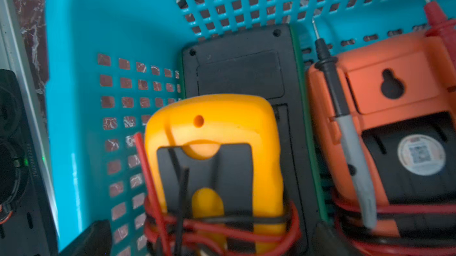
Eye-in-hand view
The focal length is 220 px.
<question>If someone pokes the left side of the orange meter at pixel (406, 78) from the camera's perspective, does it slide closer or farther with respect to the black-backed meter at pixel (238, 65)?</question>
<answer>farther</answer>
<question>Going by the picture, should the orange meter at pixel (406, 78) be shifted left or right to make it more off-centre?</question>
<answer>right</answer>
